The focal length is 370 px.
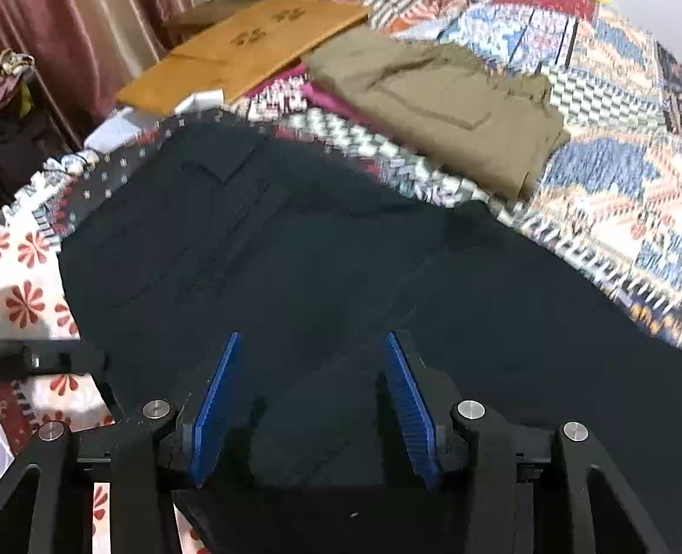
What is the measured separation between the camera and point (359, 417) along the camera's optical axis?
0.16 meters

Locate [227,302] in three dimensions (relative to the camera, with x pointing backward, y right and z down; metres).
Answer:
(-0.205, -0.066, 0.015)

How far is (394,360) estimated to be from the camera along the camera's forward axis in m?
0.10

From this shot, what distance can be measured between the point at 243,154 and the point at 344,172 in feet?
0.24

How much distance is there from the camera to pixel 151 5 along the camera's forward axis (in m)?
1.06

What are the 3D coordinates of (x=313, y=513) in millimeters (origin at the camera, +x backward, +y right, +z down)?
(-128, -9, 98)

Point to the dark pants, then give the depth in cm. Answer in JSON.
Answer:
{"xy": [321, 273], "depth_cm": 21.2}

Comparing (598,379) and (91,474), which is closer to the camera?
(91,474)

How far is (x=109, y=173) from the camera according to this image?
261mm

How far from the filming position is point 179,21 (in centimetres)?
94.2

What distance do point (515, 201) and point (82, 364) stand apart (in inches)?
12.31

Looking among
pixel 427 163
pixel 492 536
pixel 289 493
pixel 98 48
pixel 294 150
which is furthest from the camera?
pixel 98 48

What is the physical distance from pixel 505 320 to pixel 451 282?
37mm

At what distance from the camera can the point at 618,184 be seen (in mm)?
251

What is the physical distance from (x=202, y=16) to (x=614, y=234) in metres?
1.24

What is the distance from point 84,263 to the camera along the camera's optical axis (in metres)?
0.21

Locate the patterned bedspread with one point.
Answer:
(646, 108)

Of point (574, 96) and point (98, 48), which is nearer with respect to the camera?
point (574, 96)

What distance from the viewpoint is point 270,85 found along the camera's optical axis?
1.351 feet
